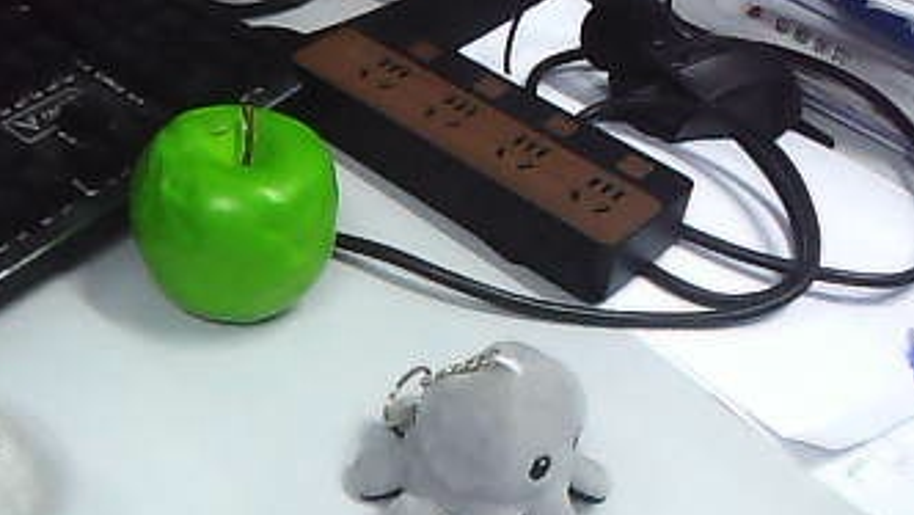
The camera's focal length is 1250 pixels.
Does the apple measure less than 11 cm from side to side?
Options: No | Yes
Yes

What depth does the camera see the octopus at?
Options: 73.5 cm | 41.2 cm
41.2 cm

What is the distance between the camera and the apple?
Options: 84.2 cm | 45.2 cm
45.2 cm

